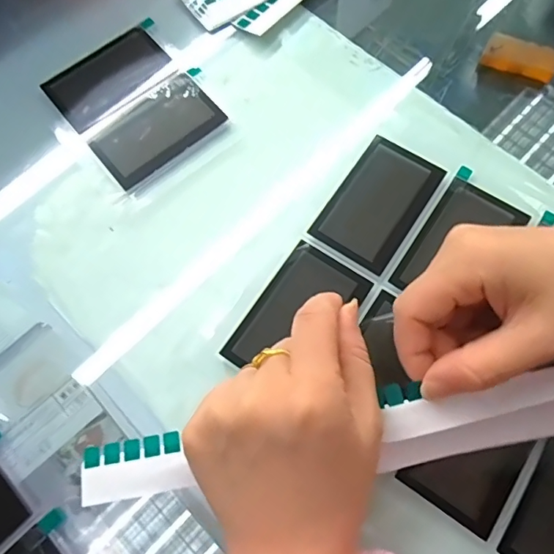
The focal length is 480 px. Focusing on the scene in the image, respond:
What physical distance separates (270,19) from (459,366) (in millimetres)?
283

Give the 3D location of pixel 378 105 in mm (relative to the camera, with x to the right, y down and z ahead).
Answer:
(70, -118, 327)

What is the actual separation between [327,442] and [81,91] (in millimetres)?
296

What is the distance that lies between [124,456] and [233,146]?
204 mm

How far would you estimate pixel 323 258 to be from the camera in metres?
0.289

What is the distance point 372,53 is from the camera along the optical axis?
344 millimetres

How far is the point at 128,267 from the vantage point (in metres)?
0.298

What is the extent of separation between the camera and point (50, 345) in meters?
0.286

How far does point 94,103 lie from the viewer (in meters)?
0.334

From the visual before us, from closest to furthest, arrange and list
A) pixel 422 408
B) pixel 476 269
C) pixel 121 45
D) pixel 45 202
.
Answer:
1. pixel 476 269
2. pixel 422 408
3. pixel 45 202
4. pixel 121 45

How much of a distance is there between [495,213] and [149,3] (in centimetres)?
29.7

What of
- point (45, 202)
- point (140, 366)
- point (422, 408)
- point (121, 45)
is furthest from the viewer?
point (121, 45)

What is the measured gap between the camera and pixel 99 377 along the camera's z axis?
0.277 meters

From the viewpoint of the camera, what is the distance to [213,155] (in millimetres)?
322

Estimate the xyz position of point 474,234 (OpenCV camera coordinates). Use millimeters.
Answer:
(90, -19, 218)

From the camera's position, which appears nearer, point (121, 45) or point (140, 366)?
point (140, 366)

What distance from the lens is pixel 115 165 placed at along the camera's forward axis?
0.318 m

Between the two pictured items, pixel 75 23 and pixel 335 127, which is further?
pixel 75 23

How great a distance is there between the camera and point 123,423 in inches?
10.54

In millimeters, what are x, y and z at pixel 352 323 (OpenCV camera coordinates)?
(35, 22, 223)

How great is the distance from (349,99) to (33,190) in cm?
22.3

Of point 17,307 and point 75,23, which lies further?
point 75,23

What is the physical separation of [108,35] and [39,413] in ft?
0.889
